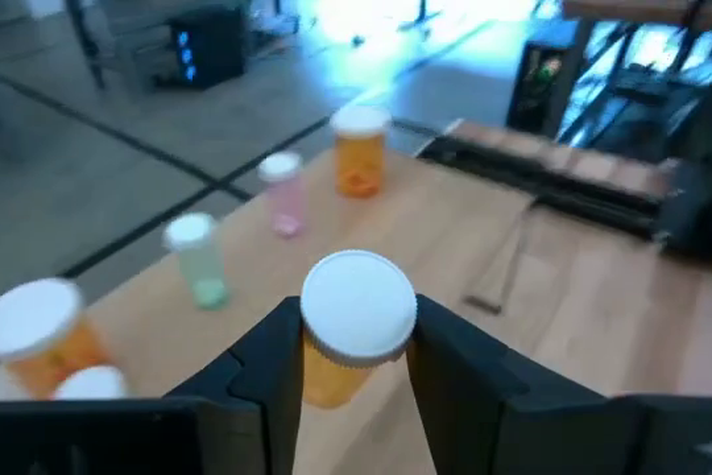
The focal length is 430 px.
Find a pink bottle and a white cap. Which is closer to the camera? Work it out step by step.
Pink bottle: pixel (280, 166), depth ≈ 30.8 cm
White cap: pixel (356, 298), depth ≈ 9.6 cm
Comparison: 9.6 < 30.8
Closer: white cap
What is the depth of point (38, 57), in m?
3.976
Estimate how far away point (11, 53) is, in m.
4.031
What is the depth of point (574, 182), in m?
0.596
